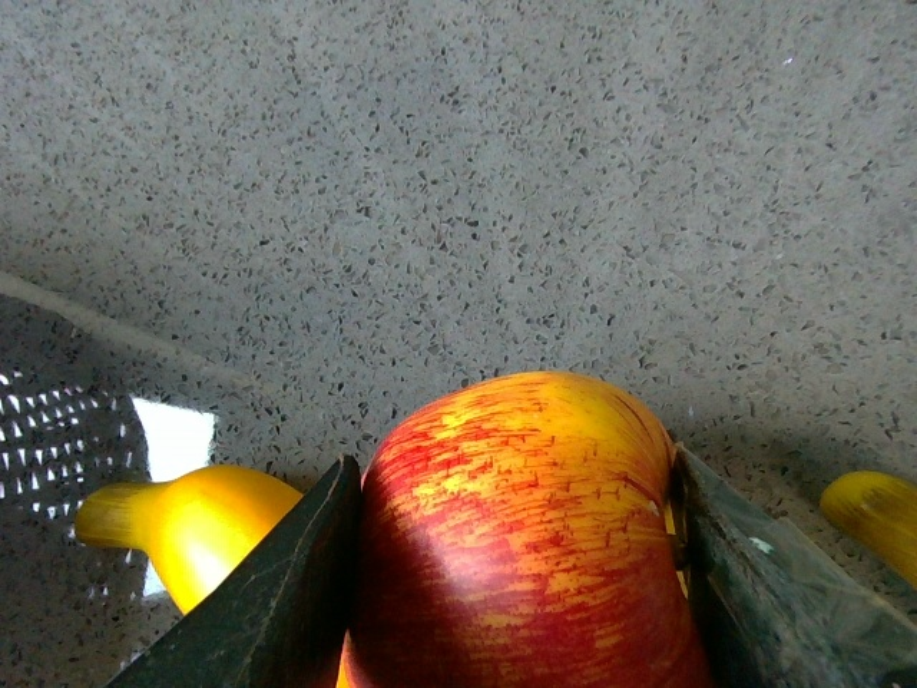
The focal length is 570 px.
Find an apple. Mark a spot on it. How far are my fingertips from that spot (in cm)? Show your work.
Where the fingertips would meet: at (507, 470), depth ~ 10.2 cm
Apple: at (517, 566), depth ~ 7.2 cm
Ahead = object depth - fingertip depth = 7.2 - 10.2 = -3.0 cm
Right of the fingertips ~ -0.1 cm
Down from the fingertips ~ 0.6 cm
Distance = sqrt(ahead**2 + right**2 + down**2) = sqrt((-3.0)**2 + (-0.1)**2 + 0.6**2) = 3.1 cm
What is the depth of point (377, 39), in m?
0.201
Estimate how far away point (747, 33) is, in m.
0.180
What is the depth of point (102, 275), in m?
0.193
